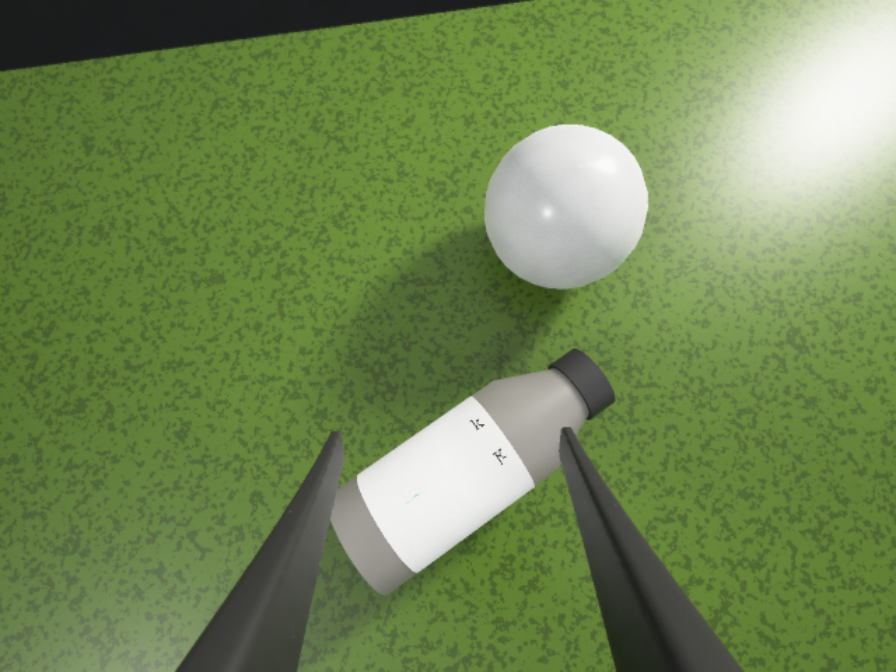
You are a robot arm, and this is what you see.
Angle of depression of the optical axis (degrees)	76
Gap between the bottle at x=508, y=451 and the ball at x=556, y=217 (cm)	3
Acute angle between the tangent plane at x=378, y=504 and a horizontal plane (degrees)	19
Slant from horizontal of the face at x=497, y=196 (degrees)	63
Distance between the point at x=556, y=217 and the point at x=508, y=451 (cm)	9
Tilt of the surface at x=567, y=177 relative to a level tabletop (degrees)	10
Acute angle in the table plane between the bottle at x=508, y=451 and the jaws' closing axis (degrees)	34
